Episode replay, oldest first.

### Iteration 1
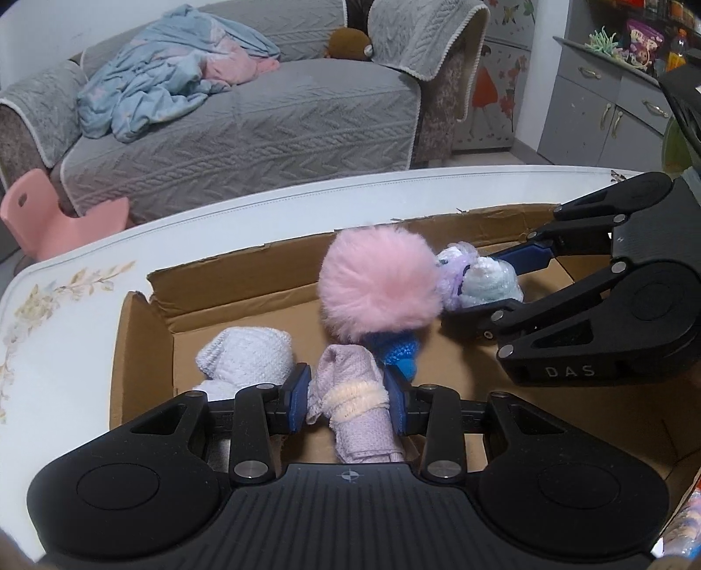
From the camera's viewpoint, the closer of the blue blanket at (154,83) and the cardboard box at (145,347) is the cardboard box.
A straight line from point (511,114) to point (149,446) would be 173.3cm long.
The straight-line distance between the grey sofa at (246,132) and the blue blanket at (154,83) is 36.1cm.
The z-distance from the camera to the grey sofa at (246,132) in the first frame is 80.2cm.
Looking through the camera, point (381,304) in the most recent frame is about 15.5cm away.

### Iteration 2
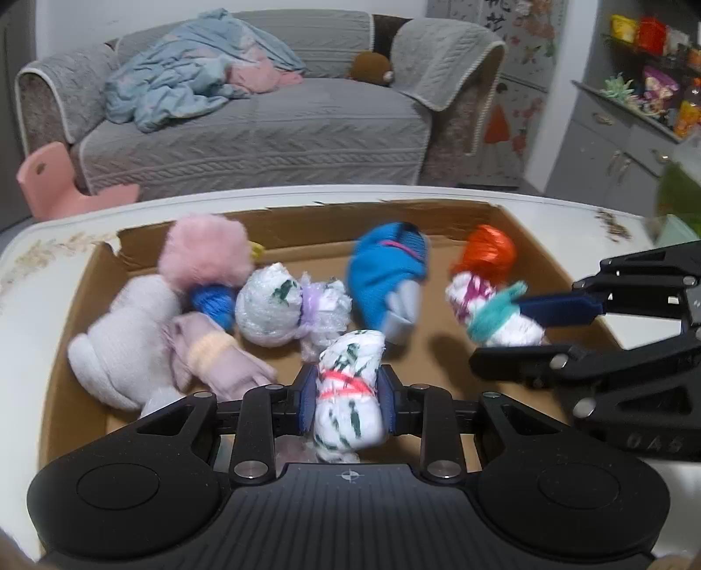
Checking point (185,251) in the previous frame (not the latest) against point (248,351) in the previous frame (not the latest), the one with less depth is point (248,351) in the previous frame (not the latest).

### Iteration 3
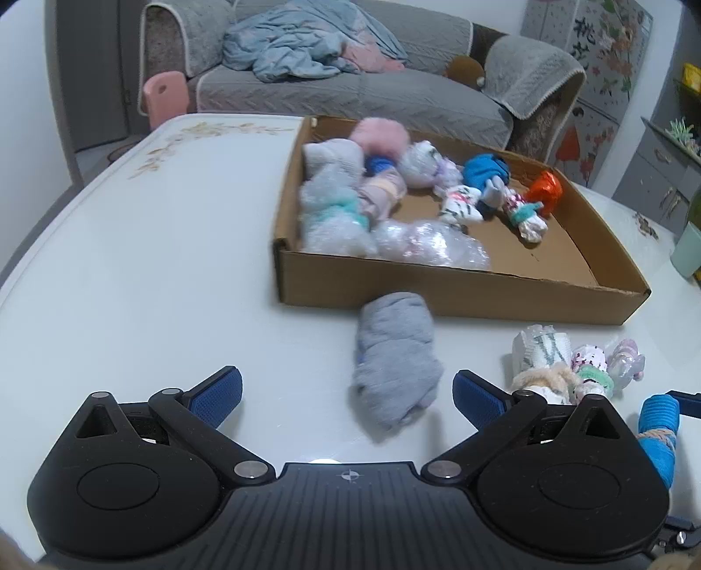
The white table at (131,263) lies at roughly 21.5cm from the camera.
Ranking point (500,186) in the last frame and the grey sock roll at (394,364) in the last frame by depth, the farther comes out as point (500,186) in the last frame.
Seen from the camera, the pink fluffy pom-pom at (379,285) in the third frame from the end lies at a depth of 15.6cm.
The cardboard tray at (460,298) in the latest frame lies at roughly 20.4cm from the camera.
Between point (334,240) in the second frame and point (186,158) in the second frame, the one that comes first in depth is point (334,240) in the second frame.
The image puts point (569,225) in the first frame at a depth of 15.0cm.
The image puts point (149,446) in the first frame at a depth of 6.0cm.
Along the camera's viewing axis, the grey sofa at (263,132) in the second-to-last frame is 84.7cm out.
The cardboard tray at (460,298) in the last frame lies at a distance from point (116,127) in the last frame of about 213.2cm.
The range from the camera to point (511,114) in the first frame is 126.9cm.
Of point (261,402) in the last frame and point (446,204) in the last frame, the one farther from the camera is point (446,204) in the last frame.
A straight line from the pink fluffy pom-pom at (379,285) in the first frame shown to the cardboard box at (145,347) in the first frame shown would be 13.2cm long.
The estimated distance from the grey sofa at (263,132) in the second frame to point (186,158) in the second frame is 24.5cm.
